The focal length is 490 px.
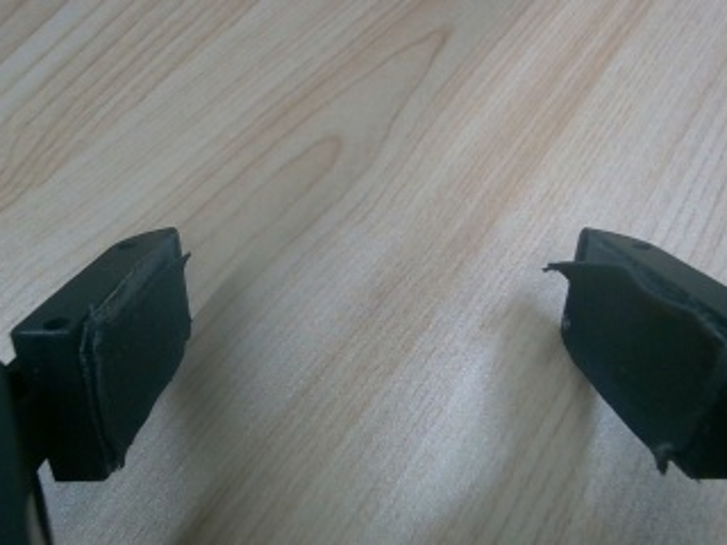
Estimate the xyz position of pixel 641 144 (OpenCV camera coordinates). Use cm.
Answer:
(7.1, -3.3, 12.9)

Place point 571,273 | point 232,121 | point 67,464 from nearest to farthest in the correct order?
point 67,464 < point 571,273 < point 232,121

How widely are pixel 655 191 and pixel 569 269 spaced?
0.049 m

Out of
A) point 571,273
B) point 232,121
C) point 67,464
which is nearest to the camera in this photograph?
point 67,464

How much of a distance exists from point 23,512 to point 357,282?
0.244 ft

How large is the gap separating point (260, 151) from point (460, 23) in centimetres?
7.1

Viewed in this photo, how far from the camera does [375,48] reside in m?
0.137

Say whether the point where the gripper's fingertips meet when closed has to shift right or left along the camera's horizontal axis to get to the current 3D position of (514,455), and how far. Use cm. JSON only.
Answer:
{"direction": "right", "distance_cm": 2.4}

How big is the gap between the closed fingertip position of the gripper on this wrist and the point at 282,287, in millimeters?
24

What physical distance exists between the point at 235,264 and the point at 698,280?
0.086 meters

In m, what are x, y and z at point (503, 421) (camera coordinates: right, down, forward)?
(0.028, 0.030, 0.100)

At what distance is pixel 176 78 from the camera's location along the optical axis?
129 mm

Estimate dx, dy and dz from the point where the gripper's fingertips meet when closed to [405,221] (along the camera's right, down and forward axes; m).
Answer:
(0.004, -0.018, 0.003)

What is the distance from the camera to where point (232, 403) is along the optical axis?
0.320 ft

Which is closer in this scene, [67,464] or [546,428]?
[67,464]

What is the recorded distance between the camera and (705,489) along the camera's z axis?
9.2cm

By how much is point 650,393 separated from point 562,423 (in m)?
0.026

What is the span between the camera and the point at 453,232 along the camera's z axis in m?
0.115

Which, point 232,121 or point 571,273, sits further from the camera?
point 232,121

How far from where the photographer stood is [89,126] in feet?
0.398

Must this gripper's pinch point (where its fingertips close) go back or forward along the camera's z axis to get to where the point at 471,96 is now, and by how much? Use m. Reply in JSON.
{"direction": "forward", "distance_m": 0.019}

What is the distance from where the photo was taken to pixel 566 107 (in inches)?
5.21

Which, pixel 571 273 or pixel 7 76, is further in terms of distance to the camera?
pixel 7 76

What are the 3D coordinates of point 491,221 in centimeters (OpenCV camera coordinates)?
(3.0, -1.2, 11.7)

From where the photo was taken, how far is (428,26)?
142mm

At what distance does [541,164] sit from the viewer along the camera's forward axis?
12.5 centimetres
